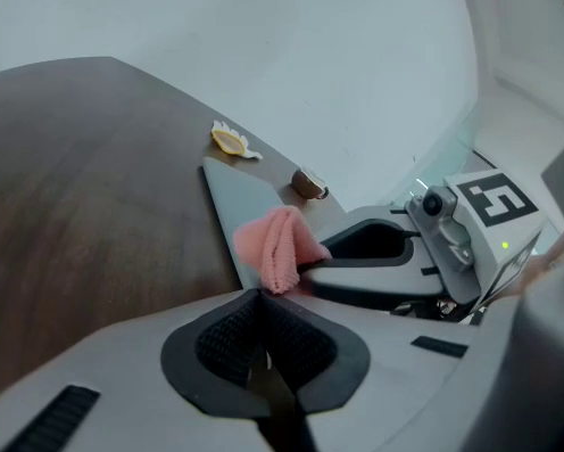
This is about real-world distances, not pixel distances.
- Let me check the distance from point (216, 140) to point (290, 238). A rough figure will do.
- Around 12 in
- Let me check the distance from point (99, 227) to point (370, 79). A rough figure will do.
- Around 43 in
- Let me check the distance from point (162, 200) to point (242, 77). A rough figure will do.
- Around 25 in
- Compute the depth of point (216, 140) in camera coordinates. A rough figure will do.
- Around 12 in
